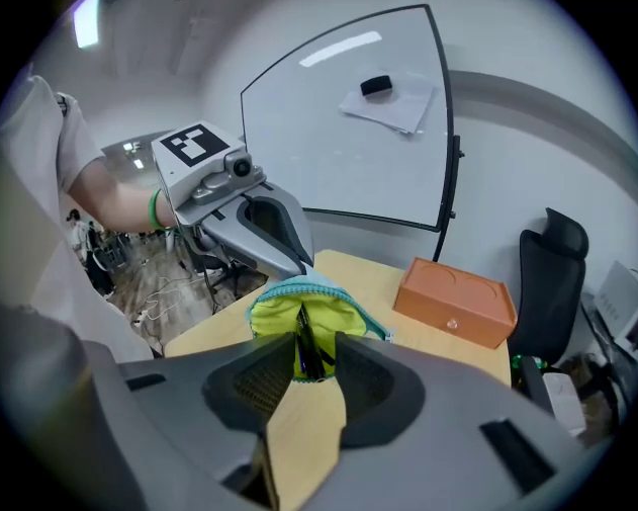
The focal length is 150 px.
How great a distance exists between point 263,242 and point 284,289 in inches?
1.87

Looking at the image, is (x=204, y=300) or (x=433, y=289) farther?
(x=204, y=300)

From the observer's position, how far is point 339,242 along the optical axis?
1115 millimetres

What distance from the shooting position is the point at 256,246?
0.117 metres

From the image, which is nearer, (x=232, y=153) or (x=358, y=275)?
(x=232, y=153)

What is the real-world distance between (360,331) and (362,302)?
0.237 meters

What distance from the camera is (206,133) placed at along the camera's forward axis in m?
0.108

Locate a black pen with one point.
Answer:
[301,334]

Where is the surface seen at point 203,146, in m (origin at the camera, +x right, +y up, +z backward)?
(-0.106, 0.101, -0.103)

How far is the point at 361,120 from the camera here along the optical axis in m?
0.446

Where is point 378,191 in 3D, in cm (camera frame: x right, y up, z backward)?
(22.9, 24.5, -54.2)

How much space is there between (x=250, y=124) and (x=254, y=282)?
1435 mm

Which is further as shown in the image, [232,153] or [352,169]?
[352,169]

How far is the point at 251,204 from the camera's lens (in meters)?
0.141

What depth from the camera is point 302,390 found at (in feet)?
0.593

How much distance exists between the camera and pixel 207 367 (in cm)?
4.5

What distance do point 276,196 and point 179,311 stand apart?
75.95 inches

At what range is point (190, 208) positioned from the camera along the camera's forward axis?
4.32 inches
